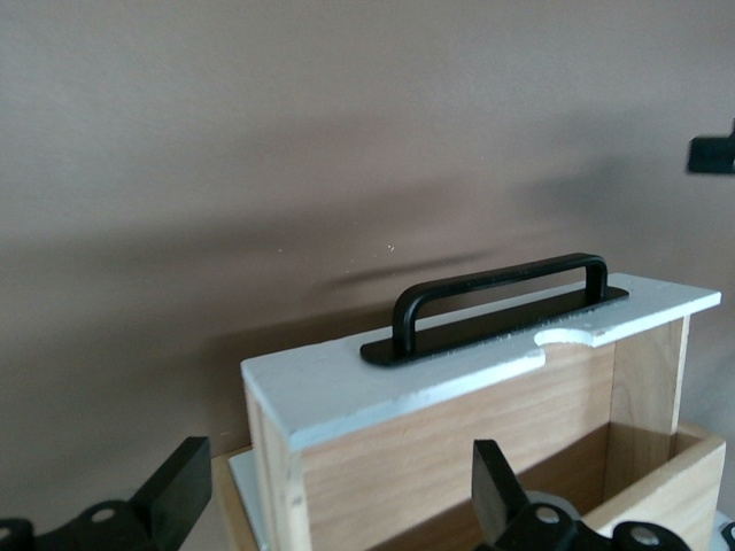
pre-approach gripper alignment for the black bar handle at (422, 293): Right by 1.5 inches, then up by 1.9 inches
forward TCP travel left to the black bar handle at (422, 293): 3.1 inches
